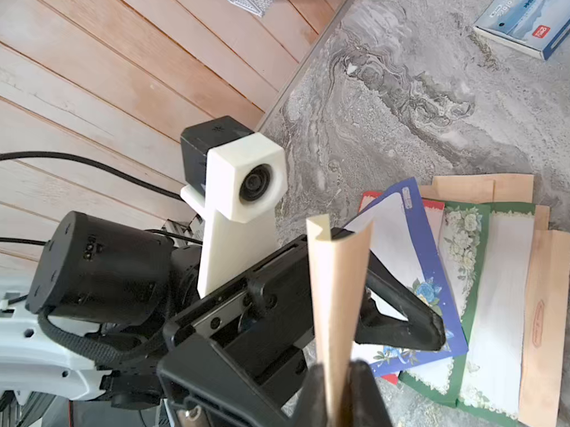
Which is the more distant of the surface at (x=546, y=37) and the surface at (x=253, y=305)?
The surface at (x=546, y=37), it's more distant.

Is the surface at (x=204, y=311) further away from the camera than the surface at (x=420, y=273)? (yes/no)
no

closer one? the surface at (x=24, y=123) / the surface at (x=369, y=318)
Looks like the surface at (x=369, y=318).

What distance separates the surface at (x=204, y=311) from the surface at (x=24, y=123)?
Estimated: 549 millimetres.

If I drew a straight line from the surface at (x=8, y=53) to the surface at (x=253, y=305), how long would it be?
Estimated: 550 millimetres.

